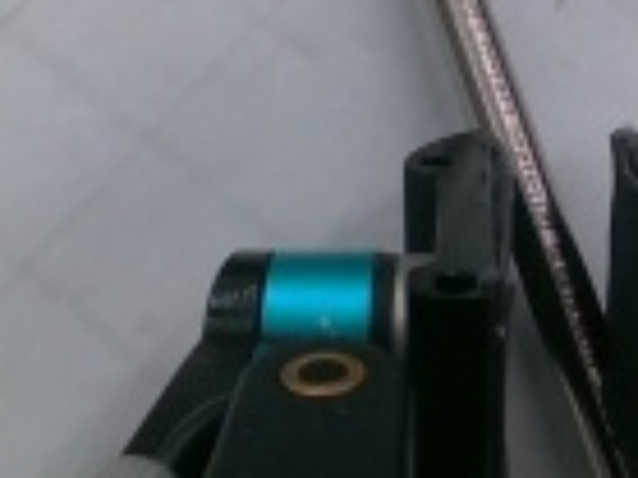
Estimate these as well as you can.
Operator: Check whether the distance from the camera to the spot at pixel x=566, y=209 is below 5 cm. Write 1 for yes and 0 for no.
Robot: 0
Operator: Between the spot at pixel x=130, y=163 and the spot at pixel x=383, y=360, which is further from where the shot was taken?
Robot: the spot at pixel x=130, y=163
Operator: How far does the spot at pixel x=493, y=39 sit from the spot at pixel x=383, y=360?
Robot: 6.5 cm
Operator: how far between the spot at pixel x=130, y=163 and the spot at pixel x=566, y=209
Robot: 5.0 cm
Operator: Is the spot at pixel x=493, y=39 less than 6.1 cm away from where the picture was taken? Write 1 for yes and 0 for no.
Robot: 0
